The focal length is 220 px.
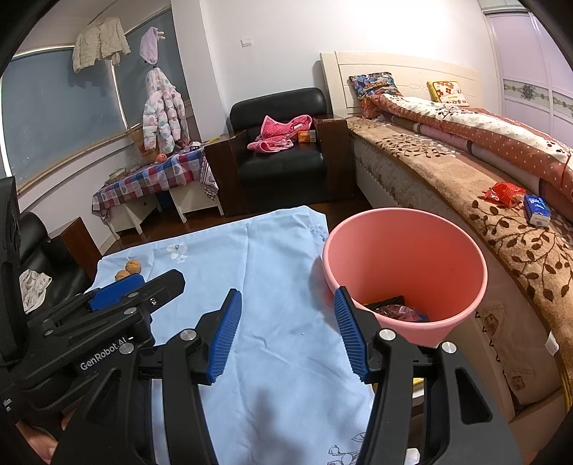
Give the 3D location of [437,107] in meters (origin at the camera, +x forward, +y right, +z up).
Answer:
(0.704, 0.681, 0.585)

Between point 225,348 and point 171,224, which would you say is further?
point 171,224

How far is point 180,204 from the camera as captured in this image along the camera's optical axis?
5.109 ft

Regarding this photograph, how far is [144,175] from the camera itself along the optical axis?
134.5 cm

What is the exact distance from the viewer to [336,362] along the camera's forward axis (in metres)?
0.181

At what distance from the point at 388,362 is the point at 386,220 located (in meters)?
0.302

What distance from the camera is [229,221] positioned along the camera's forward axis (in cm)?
148.9

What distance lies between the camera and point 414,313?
308 millimetres

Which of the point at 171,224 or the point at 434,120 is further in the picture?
the point at 171,224

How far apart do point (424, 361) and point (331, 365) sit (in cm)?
14.0

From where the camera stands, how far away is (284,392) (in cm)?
16.9

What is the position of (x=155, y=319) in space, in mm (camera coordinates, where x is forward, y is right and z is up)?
(268, -197, -125)

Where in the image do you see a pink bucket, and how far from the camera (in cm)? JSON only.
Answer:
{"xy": [405, 258], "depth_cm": 34.5}

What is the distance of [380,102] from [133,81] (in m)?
2.406

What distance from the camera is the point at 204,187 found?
4.733 feet

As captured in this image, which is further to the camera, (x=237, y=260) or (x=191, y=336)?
(x=237, y=260)

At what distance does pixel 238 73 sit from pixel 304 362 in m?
2.081

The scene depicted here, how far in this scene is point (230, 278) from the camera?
0.321 meters
